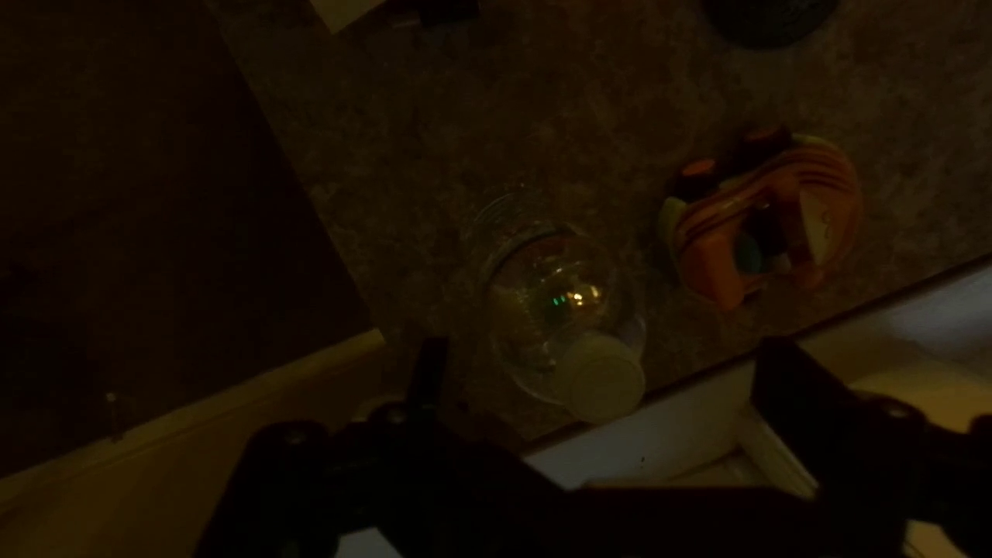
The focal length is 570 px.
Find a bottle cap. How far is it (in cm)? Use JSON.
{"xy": [597, 377], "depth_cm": 17.8}
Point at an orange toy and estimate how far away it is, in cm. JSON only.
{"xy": [780, 214], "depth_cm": 31.6}
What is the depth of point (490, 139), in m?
0.333
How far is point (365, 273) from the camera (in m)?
0.350
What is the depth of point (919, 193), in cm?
39.3
